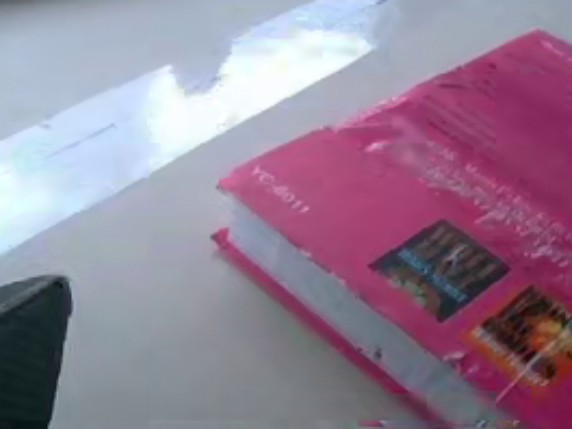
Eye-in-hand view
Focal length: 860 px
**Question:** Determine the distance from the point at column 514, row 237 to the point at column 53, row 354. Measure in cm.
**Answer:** About 22.6 cm.

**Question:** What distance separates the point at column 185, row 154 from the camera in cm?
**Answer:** Roughly 34.8 cm.

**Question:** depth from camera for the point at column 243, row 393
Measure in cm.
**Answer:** Somewhere near 26.1 cm.

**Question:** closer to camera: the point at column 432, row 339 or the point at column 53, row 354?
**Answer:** The nearer one is the point at column 53, row 354.

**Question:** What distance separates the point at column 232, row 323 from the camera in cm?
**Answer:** Its depth is about 28.2 cm.

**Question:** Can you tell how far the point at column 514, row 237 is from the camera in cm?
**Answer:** Approximately 29.4 cm.

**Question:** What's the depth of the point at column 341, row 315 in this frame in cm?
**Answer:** That's 27.2 cm.

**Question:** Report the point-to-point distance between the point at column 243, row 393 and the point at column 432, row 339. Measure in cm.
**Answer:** 6.0 cm

